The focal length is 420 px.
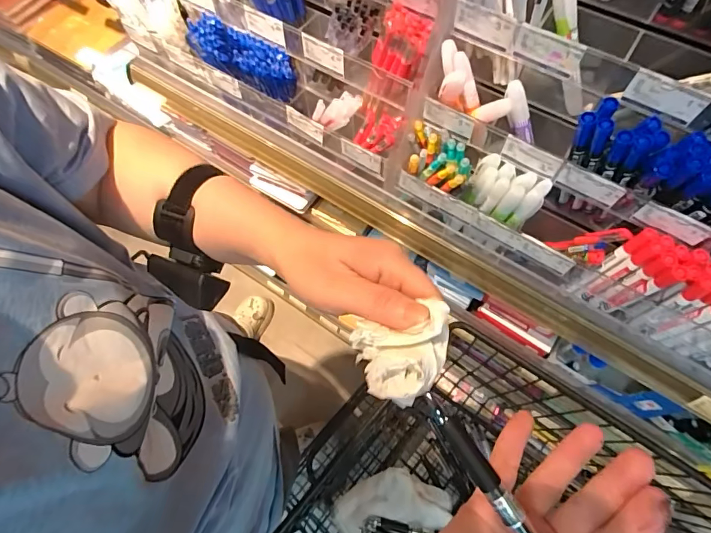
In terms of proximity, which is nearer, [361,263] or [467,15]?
[361,263]

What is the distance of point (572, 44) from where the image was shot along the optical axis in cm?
40.4

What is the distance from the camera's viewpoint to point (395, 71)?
0.508 m

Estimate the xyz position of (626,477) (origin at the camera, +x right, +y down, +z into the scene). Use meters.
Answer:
(0.130, 0.101, 0.201)

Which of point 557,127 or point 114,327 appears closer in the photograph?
point 114,327

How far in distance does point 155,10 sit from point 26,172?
0.557 m

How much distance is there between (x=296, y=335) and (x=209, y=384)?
43.57 inches

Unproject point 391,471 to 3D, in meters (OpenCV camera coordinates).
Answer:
(0.047, 0.271, 0.552)

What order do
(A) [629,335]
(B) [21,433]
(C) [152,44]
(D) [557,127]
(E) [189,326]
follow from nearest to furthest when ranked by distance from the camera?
(B) [21,433]
(E) [189,326]
(D) [557,127]
(A) [629,335]
(C) [152,44]

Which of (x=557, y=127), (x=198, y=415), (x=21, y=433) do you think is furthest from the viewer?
(x=557, y=127)

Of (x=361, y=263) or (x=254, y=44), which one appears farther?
(x=254, y=44)

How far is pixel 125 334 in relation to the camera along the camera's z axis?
28.8cm

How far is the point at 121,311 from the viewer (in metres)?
0.289

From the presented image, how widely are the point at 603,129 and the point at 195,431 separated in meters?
0.466

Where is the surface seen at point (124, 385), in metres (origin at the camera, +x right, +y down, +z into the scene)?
(-0.150, 0.077, 0.272)

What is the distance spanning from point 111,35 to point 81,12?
0.448 feet

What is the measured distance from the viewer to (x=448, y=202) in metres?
0.552

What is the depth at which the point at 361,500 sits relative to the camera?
1.793 ft

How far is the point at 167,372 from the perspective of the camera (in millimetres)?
358

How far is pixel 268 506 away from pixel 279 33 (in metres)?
0.596

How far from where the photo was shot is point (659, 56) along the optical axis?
16.51 inches

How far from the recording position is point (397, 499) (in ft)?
1.753

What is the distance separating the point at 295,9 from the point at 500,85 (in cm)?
28.9
